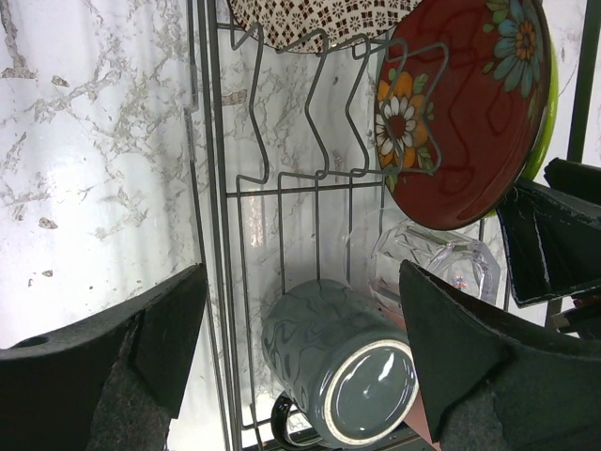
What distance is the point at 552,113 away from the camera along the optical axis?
19.3 cm

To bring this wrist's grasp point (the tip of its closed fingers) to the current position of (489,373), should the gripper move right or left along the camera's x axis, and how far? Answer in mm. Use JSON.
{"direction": "right", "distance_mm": 40}

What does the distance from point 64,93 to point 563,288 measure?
30.5 centimetres

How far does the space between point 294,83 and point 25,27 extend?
0.17 meters

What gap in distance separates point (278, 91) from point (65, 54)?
13.8cm

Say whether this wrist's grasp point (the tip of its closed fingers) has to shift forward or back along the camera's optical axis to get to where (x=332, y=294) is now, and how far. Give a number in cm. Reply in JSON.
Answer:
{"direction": "forward", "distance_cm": 11.8}

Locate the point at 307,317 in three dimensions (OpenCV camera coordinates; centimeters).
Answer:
(0.1, 6.1, 25.0)

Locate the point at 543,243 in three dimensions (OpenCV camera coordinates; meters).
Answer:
(0.126, 0.009, 0.194)

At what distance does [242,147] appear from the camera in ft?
0.91

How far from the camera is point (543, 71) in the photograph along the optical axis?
0.624 feet

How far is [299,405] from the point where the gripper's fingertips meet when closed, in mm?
121

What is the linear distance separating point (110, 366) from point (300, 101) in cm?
24.7

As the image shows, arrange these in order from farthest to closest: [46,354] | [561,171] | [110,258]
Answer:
1. [110,258]
2. [561,171]
3. [46,354]

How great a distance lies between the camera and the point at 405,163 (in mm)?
285

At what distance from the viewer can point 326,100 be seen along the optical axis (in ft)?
0.96

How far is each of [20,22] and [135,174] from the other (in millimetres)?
104

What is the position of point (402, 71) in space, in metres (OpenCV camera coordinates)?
(0.073, -0.118, 0.278)

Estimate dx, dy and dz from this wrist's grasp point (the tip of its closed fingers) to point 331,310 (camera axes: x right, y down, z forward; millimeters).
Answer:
(18, 38, 98)

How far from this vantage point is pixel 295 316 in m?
0.26

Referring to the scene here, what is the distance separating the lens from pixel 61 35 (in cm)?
22.1

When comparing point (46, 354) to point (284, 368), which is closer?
point (46, 354)

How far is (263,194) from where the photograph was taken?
0.949ft

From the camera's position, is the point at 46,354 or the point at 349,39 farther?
the point at 349,39

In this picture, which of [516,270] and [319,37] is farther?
[319,37]

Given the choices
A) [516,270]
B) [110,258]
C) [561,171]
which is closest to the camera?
[516,270]

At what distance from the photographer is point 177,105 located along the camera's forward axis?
0.25m

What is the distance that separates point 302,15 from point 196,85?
0.284ft
